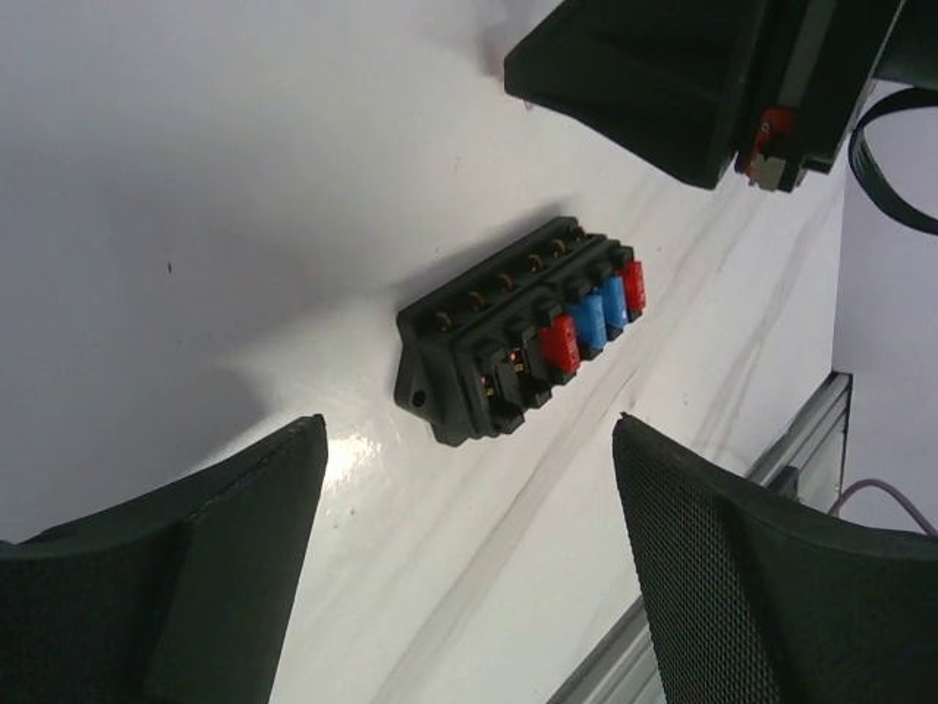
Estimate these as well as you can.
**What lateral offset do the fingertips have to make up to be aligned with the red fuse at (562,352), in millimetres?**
37 millimetres right

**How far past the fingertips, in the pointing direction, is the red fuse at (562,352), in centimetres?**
About 4.2 centimetres

